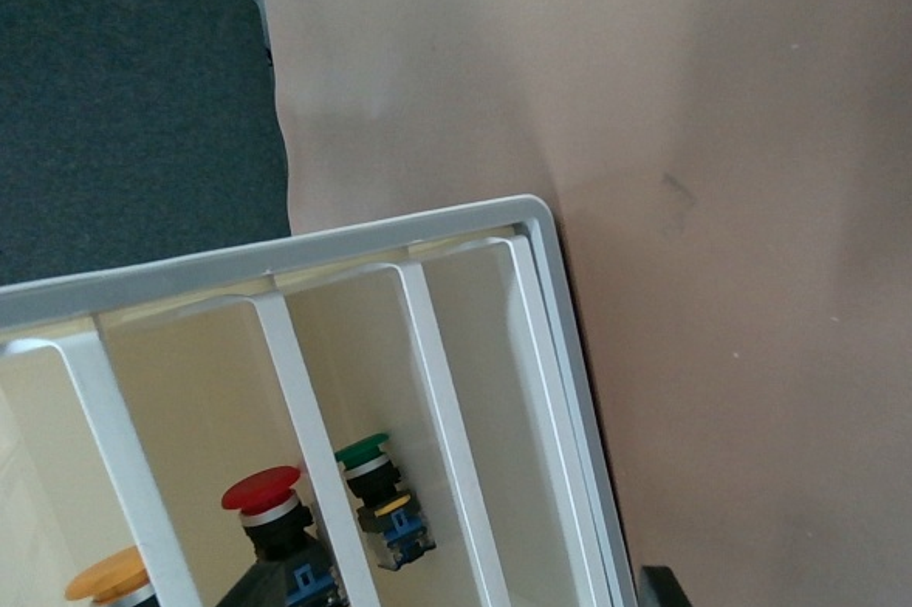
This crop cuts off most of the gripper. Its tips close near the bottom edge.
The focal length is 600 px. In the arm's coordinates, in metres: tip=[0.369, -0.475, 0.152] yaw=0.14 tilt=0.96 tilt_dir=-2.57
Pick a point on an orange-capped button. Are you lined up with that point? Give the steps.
Orange-capped button: at (106, 578)
Where the gripper would land, going straight down: (775, 418)
Offset right in the image ≈ -0.136 m
Offset up in the image ≈ -0.046 m
Image right, in the arm's axes = (cos(yaw), sin(yaw)) = (cos(0.14), sin(0.14)) = (0.990, 0.140)
Image up, in the arm's axes = (-sin(yaw), cos(yaw)) = (-0.140, 0.990)
Move = offset right * image right + offset up * image up = -0.136 * (0.990, 0.140) + (-0.046) * (-0.140, 0.990) = (-0.128, -0.065) m
Goal = tip + move = (0.369, -0.475) + (-0.128, -0.065) = (0.241, -0.540) m
Distance to move = sqrt((-0.128)^2 + (-0.065)^2) = 0.144 m
Lined up (within 0.02 m)? 0.144 >= 0.02, so no
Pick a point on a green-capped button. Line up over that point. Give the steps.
Green-capped button: at (363, 449)
Where the gripper would land, going straight down: (775, 418)
Offset right in the image ≈ -0.189 m
Offset up in the image ≈ -0.066 m
Image right, in the arm's axes = (cos(yaw), sin(yaw)) = (cos(0.14), sin(0.14)) = (0.990, 0.140)
Image up, in the arm's axes = (-sin(yaw), cos(yaw)) = (-0.140, 0.990)
Move = offset right * image right + offset up * image up = -0.189 * (0.990, 0.140) + (-0.066) * (-0.140, 0.990) = (-0.178, -0.092) m
Goal = tip + move = (0.369, -0.475) + (-0.178, -0.092) = (0.191, -0.567) m
Distance to move = sqrt((-0.178)^2 + (-0.092)^2) = 0.200 m
Lined up already (within 0.02 m)? 0.200 >= 0.02, so no
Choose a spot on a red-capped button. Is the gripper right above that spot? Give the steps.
Red-capped button: at (259, 494)
Where the gripper would land, going straight down: (775, 418)
Offset right in the image ≈ -0.154 m
Offset up in the image ≈ -0.046 m
Image right, in the arm's axes = (cos(yaw), sin(yaw)) = (cos(0.14), sin(0.14)) = (0.990, 0.140)
Image up, in the arm's axes = (-sin(yaw), cos(yaw)) = (-0.140, 0.990)
Move = offset right * image right + offset up * image up = -0.154 * (0.990, 0.140) + (-0.046) * (-0.140, 0.990) = (-0.146, -0.067) m
Goal = tip + move = (0.369, -0.475) + (-0.146, -0.067) = (0.223, -0.542) m
Distance to move = sqrt((-0.146)^2 + (-0.067)^2) = 0.161 m
Lined up (within 0.02 m)? 0.161 >= 0.02, so no
